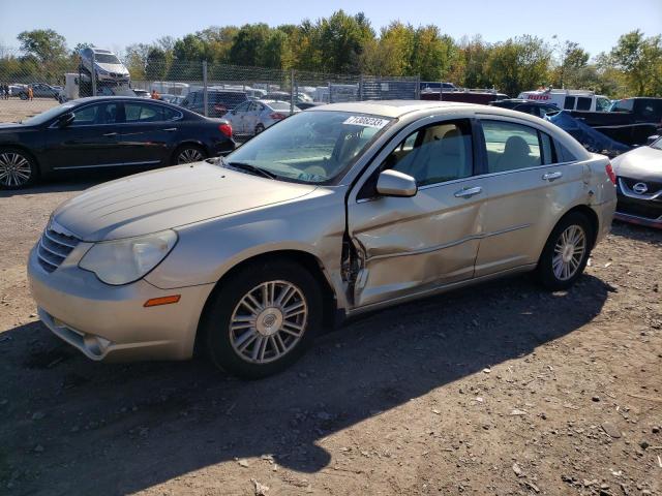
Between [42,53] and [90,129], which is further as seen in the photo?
[42,53]

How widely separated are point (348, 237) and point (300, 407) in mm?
1088

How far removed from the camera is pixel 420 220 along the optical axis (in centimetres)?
392

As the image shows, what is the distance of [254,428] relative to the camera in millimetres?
3057

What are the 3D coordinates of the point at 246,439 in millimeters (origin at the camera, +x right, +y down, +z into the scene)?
(-441, 1004, 2965)

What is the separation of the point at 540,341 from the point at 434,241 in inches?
44.7

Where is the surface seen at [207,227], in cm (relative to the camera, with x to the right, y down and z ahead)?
(-69, -11, 316)

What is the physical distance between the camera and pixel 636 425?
3.25 metres

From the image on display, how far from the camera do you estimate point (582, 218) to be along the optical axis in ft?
16.8

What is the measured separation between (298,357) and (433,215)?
1.37 meters

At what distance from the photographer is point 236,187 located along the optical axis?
12.0 ft

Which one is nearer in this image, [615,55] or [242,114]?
[242,114]

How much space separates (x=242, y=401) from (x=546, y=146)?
335 cm

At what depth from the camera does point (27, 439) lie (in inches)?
114

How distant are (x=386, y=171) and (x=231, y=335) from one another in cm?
145

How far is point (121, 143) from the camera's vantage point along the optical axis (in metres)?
9.67

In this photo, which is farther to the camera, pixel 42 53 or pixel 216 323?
pixel 42 53

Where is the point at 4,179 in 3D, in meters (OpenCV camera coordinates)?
(-5.23, -1.10, 9.08)

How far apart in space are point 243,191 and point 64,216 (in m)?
1.14

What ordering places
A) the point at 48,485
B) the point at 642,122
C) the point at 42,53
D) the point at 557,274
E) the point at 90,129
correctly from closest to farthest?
the point at 48,485
the point at 557,274
the point at 90,129
the point at 642,122
the point at 42,53

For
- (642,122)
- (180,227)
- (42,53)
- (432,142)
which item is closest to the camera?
(180,227)

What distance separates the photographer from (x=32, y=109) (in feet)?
81.3

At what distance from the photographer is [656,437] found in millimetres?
3152
